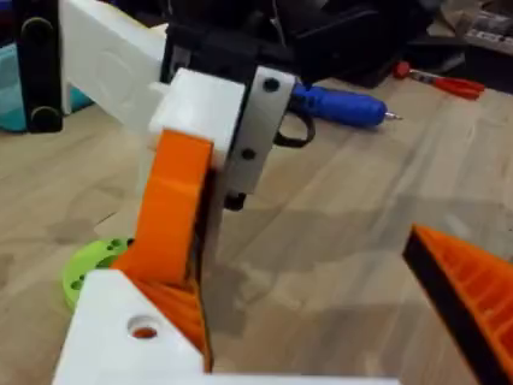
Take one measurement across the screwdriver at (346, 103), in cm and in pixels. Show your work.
Real size ≈ 4.7 cm
Edge pixels: (343, 123), (349, 91)
Size in pixels = √((349 − 343)² + (123 − 91)²) = 33 px
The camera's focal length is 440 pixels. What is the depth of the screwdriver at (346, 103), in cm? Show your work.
Distance from the camera = focal length × real size ÷ size in pixels = 440 × 4.7 ÷ 33 = 62.7 cm
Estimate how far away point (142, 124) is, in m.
0.253
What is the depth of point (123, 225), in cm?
44.3
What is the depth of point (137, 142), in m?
0.578
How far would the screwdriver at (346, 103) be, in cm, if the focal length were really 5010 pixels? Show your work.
Distance from the camera = focal length × real size ÷ size in pixels = 5010 × 4.7 ÷ 33 = 713.5 cm
